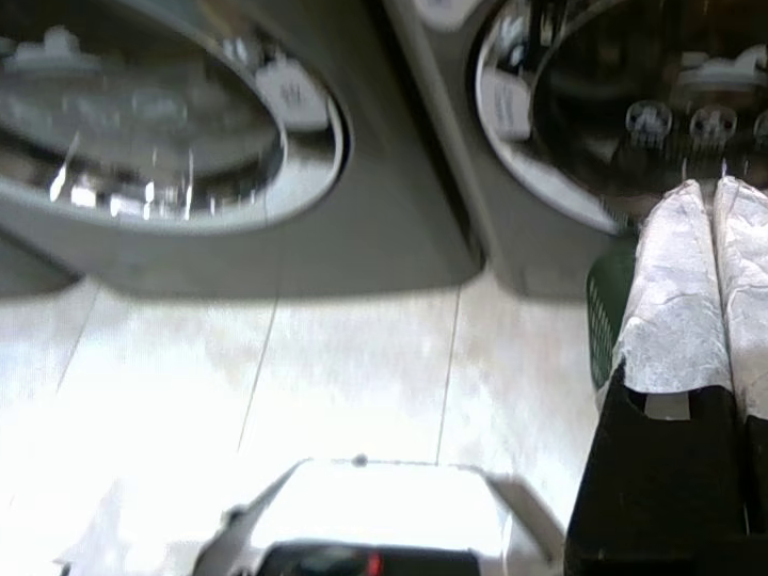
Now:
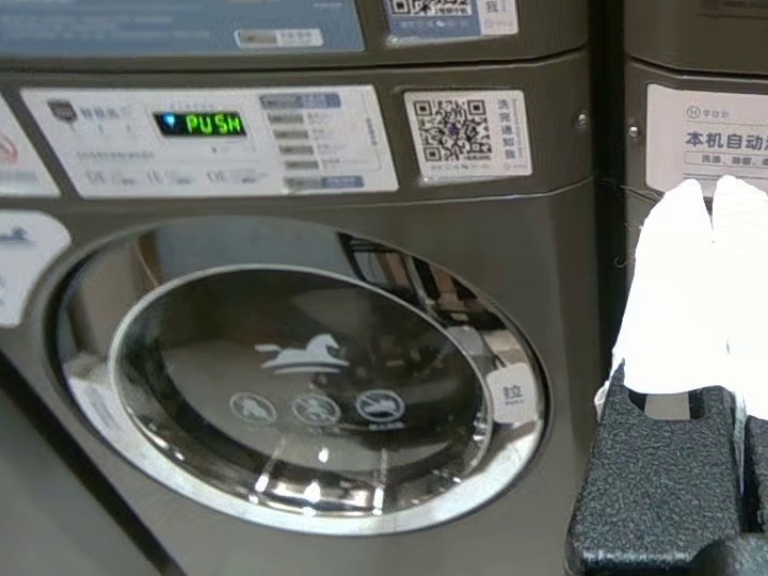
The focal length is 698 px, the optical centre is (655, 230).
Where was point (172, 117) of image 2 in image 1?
out of view
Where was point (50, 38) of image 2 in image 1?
out of view
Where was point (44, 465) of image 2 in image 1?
out of view
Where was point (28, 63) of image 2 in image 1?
out of view
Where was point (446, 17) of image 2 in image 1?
out of view
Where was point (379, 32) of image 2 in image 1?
out of view
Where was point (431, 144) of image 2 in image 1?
out of view
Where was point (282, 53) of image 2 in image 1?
out of view
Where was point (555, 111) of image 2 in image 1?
out of view
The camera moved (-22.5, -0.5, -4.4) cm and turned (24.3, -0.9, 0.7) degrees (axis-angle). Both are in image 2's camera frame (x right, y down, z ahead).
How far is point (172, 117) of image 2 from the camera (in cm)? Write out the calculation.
In image 1: out of view, so can't triangulate
Depth ≈ 56.5 cm
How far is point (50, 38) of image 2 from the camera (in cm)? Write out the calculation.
In image 1: out of view, so can't triangulate
Depth ≈ 51.8 cm
